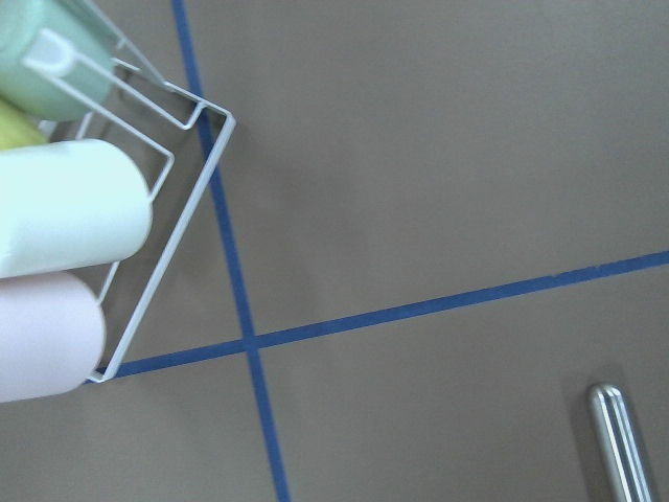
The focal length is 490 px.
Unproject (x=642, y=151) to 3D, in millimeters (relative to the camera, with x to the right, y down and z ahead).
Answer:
(224, -75, 353)

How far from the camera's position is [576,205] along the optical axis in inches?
13.85

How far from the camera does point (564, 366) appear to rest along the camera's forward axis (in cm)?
34.4

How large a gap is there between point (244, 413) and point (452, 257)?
0.615 ft

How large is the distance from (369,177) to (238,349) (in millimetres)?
158

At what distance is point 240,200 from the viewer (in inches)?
14.20

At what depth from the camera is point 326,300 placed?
35.4cm

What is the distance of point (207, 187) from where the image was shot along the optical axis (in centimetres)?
36.2

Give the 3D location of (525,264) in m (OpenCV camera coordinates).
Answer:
(0.137, 0.007, 0.350)

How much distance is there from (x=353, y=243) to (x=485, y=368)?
5.11 inches

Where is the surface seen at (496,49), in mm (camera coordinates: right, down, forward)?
(120, -152, 361)

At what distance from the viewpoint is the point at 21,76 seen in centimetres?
24.2

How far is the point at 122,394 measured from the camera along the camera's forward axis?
13.94 inches

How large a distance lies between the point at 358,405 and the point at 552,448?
0.454ft

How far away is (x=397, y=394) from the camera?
347 mm

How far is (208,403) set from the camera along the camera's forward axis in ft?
1.154

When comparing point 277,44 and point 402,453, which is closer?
point 402,453

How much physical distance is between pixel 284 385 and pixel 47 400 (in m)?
0.175

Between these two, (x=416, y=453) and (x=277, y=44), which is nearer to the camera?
(x=416, y=453)

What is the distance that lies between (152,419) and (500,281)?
271 mm
